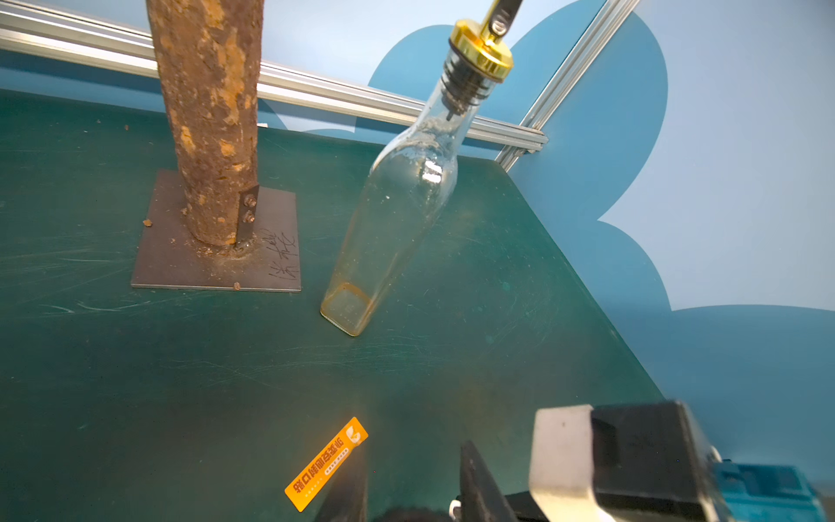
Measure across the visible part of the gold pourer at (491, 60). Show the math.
True span ~ 3.0 cm
Edge pixels: (455, 56), (513, 63)
Span in pixels = sqrt((513 - 455)**2 + (63 - 56)**2) = 58 px
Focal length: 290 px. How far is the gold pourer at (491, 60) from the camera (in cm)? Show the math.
Distance = focal length * true span / span in pixels = 290 * 3.0 / 58 = 15.0 cm
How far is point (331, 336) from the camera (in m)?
0.308
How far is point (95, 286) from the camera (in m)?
0.242
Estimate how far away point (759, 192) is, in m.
0.429
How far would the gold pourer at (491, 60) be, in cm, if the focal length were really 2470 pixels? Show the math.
Distance = focal length * true span / span in pixels = 2470 * 3.0 / 58 = 127.8 cm
